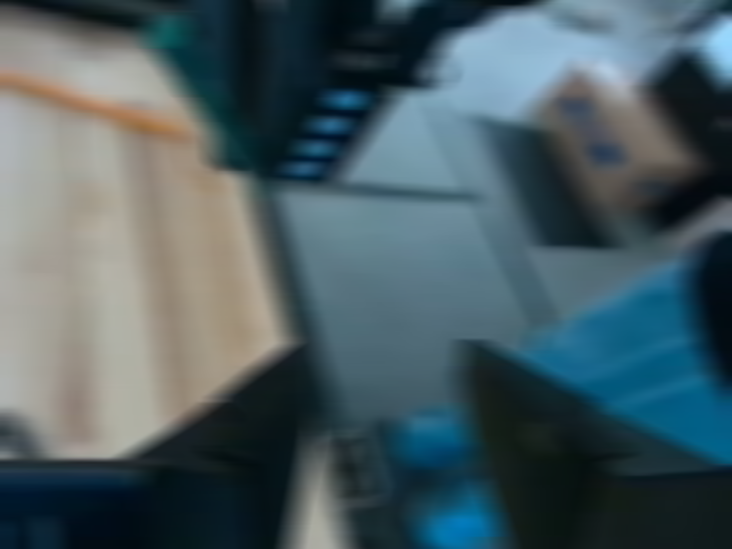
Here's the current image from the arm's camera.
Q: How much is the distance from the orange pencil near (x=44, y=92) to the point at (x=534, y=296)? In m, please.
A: approximately 1.96 meters
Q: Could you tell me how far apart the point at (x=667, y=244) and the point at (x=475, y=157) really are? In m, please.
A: approximately 1.45 meters
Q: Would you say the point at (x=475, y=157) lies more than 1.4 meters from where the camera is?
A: yes
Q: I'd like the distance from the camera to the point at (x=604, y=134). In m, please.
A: approximately 2.70 meters
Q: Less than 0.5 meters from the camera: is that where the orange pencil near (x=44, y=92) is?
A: yes
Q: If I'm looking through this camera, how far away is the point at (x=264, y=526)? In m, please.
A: approximately 0.07 meters
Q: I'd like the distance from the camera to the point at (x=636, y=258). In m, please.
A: approximately 2.71 meters
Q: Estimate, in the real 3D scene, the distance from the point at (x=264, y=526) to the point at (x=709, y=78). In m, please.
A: approximately 3.43 meters
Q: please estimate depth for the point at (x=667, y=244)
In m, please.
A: approximately 2.99 meters
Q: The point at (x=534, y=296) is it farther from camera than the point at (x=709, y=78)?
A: no
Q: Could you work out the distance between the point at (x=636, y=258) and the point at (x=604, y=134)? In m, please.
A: approximately 0.69 meters
